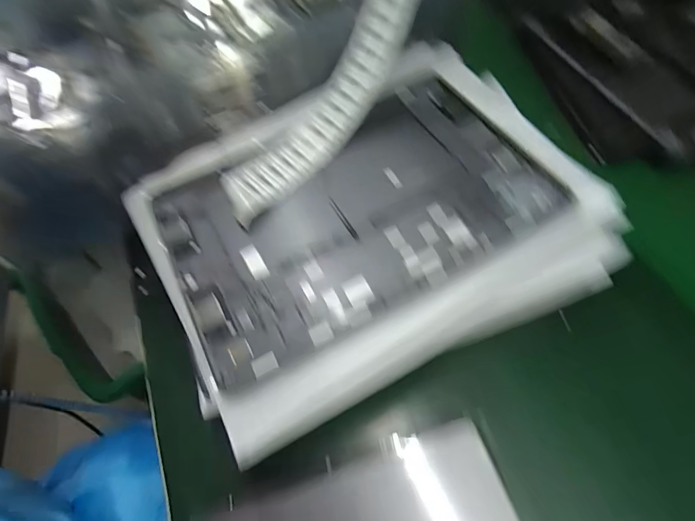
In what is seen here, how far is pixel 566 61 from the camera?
431 millimetres

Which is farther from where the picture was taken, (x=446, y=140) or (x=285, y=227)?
(x=446, y=140)

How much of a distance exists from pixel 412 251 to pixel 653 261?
28.2 cm

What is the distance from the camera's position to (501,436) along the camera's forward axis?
476mm

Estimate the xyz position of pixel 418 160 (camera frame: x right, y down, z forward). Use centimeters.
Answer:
(5.3, -7.4, 30.4)

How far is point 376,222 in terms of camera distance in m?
0.281

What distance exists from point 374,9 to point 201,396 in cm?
29.7

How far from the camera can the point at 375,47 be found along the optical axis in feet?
1.036

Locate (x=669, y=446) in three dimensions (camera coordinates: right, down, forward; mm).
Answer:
(325, 188, 416)

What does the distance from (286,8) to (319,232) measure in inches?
6.95

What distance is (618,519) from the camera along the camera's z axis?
423 mm

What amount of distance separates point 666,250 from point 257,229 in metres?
0.379

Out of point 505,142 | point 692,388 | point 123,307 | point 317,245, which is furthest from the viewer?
point 123,307

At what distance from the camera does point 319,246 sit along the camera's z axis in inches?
10.89

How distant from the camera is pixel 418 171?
0.985 feet

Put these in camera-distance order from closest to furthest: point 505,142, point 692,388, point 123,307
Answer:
point 505,142, point 692,388, point 123,307

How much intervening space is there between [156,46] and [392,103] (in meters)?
0.190

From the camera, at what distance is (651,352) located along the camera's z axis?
42.1 centimetres

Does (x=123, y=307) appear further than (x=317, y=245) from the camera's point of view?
Yes

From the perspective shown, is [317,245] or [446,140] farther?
[446,140]

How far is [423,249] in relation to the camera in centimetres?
26.8

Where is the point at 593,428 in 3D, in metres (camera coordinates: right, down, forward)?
(0.265, 0.181, 0.445)

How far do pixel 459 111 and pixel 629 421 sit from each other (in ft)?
1.209
